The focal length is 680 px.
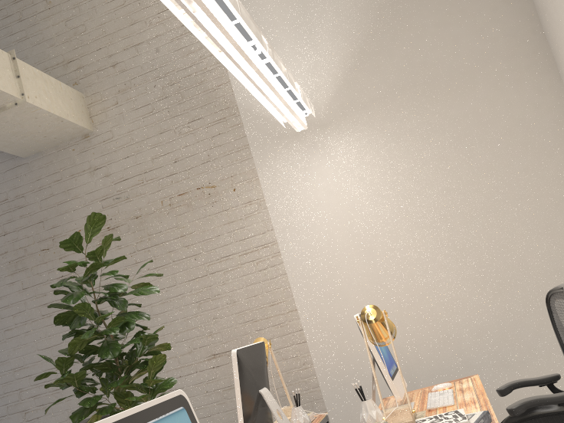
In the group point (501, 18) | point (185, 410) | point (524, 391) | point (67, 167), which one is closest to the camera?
point (185, 410)

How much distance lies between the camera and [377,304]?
4316 millimetres

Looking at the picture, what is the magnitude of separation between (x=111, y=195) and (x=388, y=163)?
1.96 metres

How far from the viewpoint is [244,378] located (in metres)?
2.88

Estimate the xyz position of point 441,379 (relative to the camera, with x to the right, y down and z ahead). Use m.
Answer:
(0.98, 1.04, 4.18)

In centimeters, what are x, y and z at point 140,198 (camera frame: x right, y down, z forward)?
(-100, -9, 477)

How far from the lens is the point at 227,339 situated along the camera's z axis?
4.51m

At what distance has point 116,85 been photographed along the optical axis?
490 centimetres

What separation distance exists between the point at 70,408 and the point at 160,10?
114 inches

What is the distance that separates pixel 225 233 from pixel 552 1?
7.92 feet

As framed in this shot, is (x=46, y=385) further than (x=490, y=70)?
No

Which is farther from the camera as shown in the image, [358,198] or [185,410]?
[358,198]

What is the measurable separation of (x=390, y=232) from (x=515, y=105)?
42.9 inches

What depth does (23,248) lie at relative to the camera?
4936mm

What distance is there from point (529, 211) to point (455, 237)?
463mm

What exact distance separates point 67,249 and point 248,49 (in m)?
1.23

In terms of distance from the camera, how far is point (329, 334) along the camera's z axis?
437 centimetres

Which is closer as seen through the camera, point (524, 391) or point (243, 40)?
point (243, 40)

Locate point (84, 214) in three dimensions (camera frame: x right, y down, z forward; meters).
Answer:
(-1.42, 0.02, 4.85)

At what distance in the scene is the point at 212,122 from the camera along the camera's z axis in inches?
185

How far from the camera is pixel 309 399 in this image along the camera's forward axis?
4.35 meters

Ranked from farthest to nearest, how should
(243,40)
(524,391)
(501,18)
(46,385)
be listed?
(501,18) > (524,391) > (243,40) > (46,385)

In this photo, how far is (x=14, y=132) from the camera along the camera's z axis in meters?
4.49
